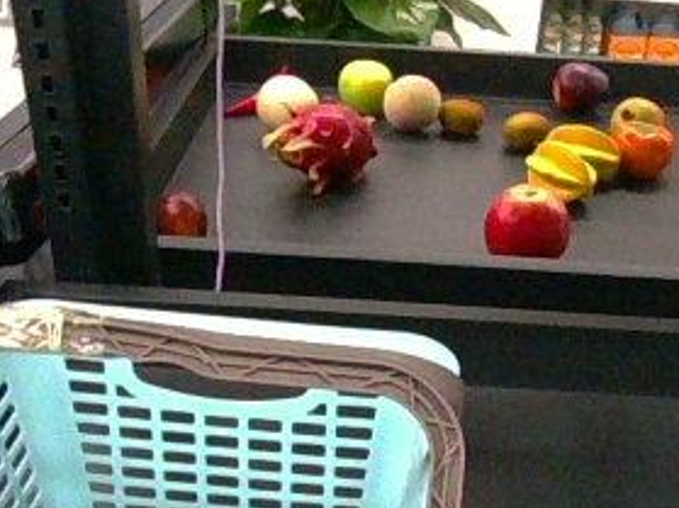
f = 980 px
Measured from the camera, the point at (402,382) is 35 centimeters away.
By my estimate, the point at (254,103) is 147 centimeters from the camera.
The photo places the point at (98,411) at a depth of 61 centimeters.
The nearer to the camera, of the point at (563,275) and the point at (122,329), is the point at (122,329).
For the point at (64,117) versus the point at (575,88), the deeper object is the point at (575,88).
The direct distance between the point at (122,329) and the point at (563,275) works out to 65 centimeters.
